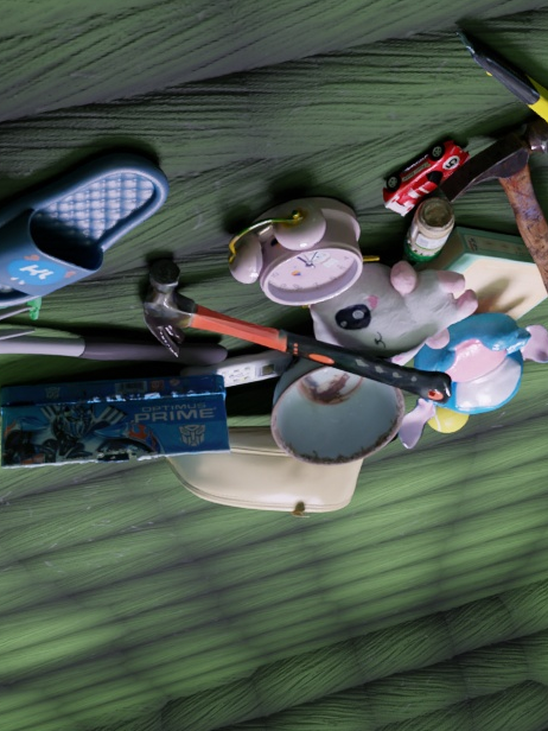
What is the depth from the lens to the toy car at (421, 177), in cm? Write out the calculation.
Opposite edges: (384, 206), (455, 141)
True span across the line of sight ≈ 9.3 cm
Span in the image = √((455 − 384)² + (206 − 141)²) = 96 px
Focal length ≈ 1090 px
Depth = focal length × true span ÷ span in the image = 1090 × 9.3 ÷ 96 = 105.6 cm
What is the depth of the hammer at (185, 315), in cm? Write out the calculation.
Opposite edges: (147, 270), (447, 397)
True span across the line of sight ≈ 33.7 cm
Span in the image = √((447 − 147)² + (397 − 270)²) = 326 px
Depth = focal length × true span ÷ span in the image = 1090 × 33.7 ÷ 326 = 112.7 cm
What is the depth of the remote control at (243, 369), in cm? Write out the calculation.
Opposite edges: (183, 375), (286, 354)
True span across the line of sight ≈ 12.6 cm
Span in the image = √((286 − 183)² + (375 − 354)²) = 105 px
Depth = focal length × true span ÷ span in the image = 1090 × 12.6 ÷ 105 = 130.8 cm
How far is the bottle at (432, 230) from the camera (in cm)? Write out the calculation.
Opposite edges: (441, 197), (419, 263)
True span across the line of sight ≈ 7.1 cm
Span in the image = √((441 − 419)² + (263 − 197)²) = 70 px
Depth = focal length × true span ÷ span in the image = 1090 × 7.1 ÷ 70 = 110.6 cm
